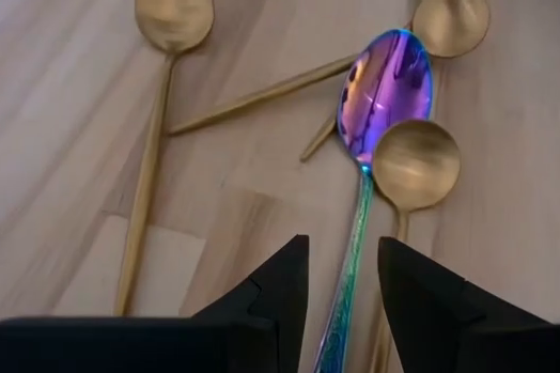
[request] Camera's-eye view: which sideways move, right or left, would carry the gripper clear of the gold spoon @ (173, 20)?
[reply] right
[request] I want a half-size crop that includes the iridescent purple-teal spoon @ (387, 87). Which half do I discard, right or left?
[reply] left
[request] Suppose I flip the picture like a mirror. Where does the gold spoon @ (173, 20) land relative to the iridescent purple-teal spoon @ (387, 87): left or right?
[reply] right
